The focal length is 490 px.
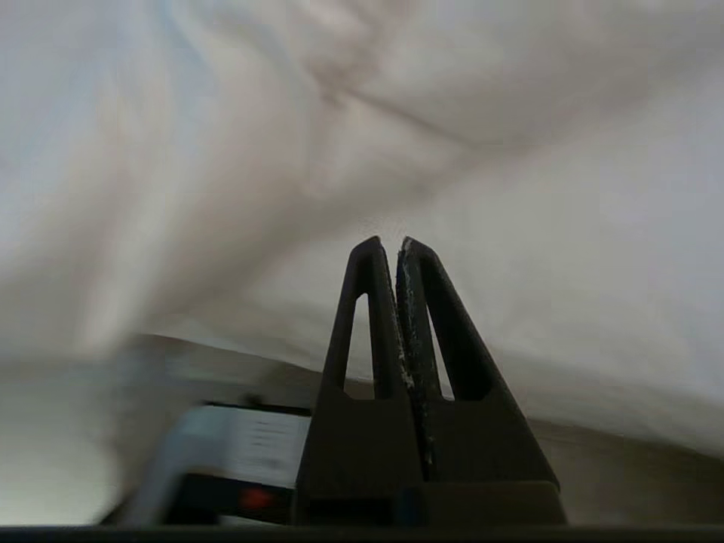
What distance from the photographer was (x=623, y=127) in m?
0.356

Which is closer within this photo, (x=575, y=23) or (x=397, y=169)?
(x=575, y=23)

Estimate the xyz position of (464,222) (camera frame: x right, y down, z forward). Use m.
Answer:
(0.077, -0.037, 0.373)

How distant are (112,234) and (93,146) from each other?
53 mm

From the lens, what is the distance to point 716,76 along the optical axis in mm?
346

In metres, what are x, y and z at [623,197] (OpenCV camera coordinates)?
(0.185, -0.052, 0.346)

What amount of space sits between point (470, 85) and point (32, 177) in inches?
10.44

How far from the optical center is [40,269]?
0.271 meters

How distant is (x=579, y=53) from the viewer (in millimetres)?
293

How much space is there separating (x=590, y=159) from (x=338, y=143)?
0.185m

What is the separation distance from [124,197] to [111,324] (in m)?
0.080

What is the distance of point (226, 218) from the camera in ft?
1.016

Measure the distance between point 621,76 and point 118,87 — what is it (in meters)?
0.322

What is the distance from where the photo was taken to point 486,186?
373 mm

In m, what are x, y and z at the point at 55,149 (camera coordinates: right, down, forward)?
(-0.179, -0.071, 0.284)

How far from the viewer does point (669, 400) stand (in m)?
0.342

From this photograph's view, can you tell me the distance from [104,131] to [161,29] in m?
0.074

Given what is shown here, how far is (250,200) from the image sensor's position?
31.3 cm

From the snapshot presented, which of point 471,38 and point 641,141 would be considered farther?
point 641,141

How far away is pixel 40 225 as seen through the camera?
0.880ft
